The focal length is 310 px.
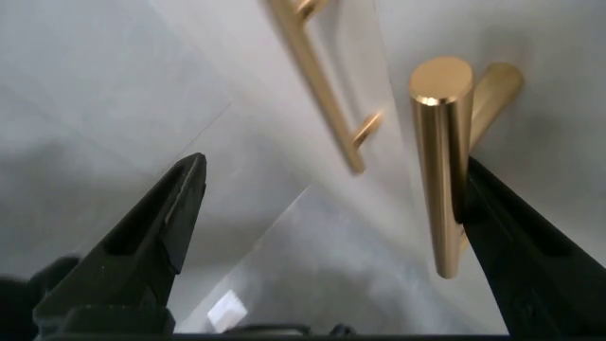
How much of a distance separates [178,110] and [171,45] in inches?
4.92

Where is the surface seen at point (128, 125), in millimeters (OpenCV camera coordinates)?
(-315, -82, 559)

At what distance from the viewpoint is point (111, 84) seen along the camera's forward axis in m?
0.50

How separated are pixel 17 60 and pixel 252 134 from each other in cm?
41.7

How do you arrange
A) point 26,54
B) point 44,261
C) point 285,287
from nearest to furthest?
1. point 26,54
2. point 44,261
3. point 285,287

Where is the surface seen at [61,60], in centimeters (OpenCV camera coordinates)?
(-34.8, -16.0, 44.4)

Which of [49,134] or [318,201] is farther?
[318,201]

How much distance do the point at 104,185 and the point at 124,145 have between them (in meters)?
0.09

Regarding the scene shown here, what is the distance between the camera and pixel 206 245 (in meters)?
0.85

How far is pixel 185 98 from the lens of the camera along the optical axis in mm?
600

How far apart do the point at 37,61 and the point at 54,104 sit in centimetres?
6.7

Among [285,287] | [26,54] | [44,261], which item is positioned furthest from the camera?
[285,287]

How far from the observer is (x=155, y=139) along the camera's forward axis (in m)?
0.61

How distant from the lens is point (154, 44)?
0.51 metres

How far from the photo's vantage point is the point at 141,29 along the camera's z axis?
0.48m

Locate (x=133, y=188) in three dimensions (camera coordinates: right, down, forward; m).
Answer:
(-0.345, 0.037, 0.633)

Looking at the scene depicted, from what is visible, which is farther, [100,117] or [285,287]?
[285,287]

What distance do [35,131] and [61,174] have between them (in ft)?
0.29

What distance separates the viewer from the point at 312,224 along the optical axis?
943mm

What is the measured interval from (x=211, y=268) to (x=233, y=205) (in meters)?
0.22

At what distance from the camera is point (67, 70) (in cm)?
45.5

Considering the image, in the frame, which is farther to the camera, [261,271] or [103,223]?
[261,271]

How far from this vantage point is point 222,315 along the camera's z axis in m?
0.94
